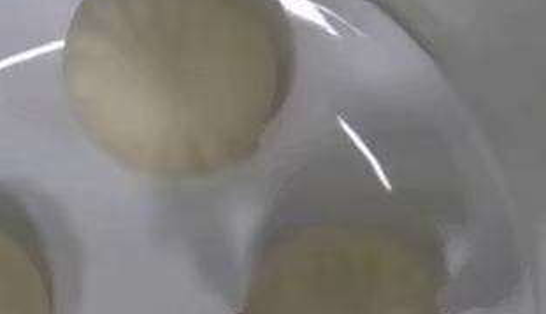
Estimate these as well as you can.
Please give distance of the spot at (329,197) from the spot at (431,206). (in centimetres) Somewhere around 4.2 cm.
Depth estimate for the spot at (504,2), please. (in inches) Around 10.2 in.
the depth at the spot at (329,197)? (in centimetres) It's about 24.1 cm away.
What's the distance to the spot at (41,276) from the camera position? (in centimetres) Close to 23.8 cm.
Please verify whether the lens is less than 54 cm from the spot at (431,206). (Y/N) Y
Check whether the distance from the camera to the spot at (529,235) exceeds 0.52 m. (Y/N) N
